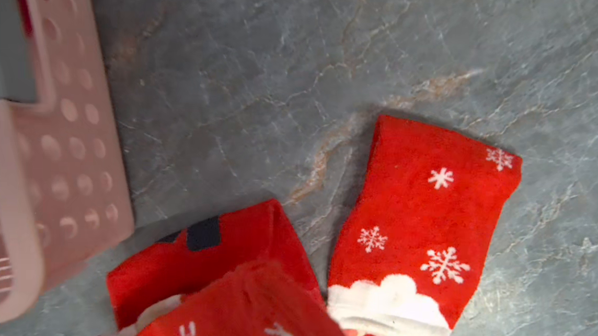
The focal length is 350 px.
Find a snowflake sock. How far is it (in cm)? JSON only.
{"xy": [441, 182], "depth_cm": 18.8}
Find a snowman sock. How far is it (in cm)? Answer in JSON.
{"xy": [191, 258], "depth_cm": 18.8}
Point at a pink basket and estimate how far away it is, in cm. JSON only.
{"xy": [27, 210], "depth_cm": 11.1}
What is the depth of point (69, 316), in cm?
20.6
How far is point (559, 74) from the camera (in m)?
0.19
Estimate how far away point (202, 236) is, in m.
0.19
